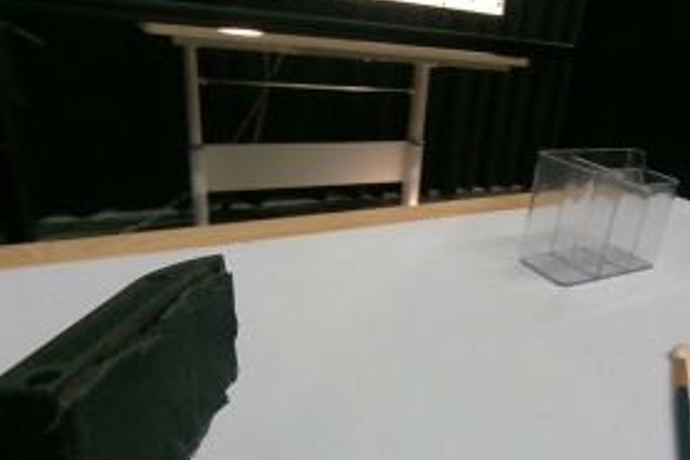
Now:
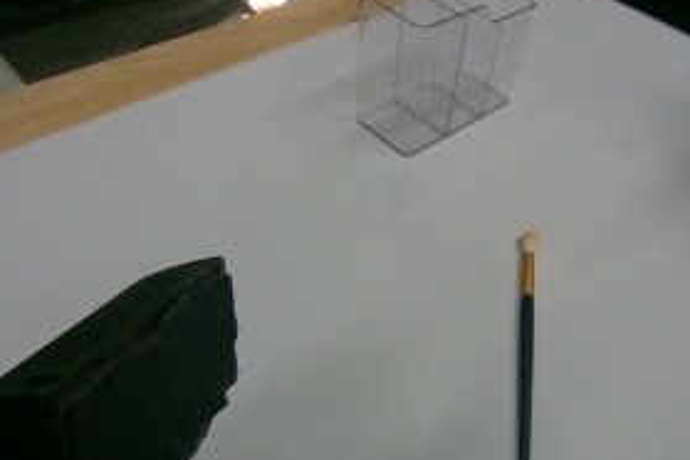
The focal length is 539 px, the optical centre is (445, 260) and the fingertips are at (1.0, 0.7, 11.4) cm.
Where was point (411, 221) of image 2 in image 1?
[565, 325]
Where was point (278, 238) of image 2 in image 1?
[443, 319]
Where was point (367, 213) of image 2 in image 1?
[525, 315]
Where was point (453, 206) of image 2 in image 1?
[604, 322]
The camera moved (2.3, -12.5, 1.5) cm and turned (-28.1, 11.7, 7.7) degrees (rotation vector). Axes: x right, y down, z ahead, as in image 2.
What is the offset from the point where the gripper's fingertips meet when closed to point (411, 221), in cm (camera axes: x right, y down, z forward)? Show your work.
In image 1: (565, 325)
Lens distortion: small
Corrected for the turn = (565, 325) rotated by (28.1, -11.7, -7.7) degrees = (445, 42)
Disparity in y = 42 - 221 = -179 px
Pixels from centre = 42 - 260 = -218 px
Depth = (focal length * move down - pixels from centre * move ahead) / disparity = (539 * (-12.5) - (-218) * 1.5) / (-179) = (-6737.5 - (-327)) / (-179) = -6410.5 / (-179) = 35.8 cm
Right of the camera = (x - centre x) * depth / focal length = (411 - 445) * 35.8 / 539 = -2.3 cm
Down from the camera = (y - centre y) * depth / focal length = (221 - 260) * 35.8 / 539 = -2.6 cm
Offset = (right, down, depth) - fingertips = (-2.3, -2.6, 35.8) - (1.0, 0.7, 11.4) = (-3.3, -3.3, 24.4) cm
Would closing now pinch that exact spot? no
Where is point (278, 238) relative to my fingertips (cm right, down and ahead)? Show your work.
In image 1: (443, 319)
Lens distortion: small
Corrected for the turn = (443, 319) rotated by (28.1, -11.7, -7.7) degrees = (315, 50)
Disparity in y = 50 - 238 = -188 px
Pixels from centre = 50 - 260 = -210 px
Depth = (focal length * move down - pixels from centre * move ahead) / disparity = (539 * (-12.5) - (-210) * 1.5) / (-188) = (-6737.5 - (-315)) / (-188) = -6422.5 / (-188) = 34.2 cm
Right of the camera = (x - centre x) * depth / focal length = (278 - 445) * 34.2 / 539 = -10.6 cm
Down from the camera = (y - centre y) * depth / focal length = (238 - 260) * 34.2 / 539 = -1.4 cm
Offset = (right, down, depth) - fingertips = (-10.6, -1.4, 34.2) - (1.0, 0.7, 11.4) = (-11.6, -2.1, 22.8) cm
Would closing now pinch that exact spot? no
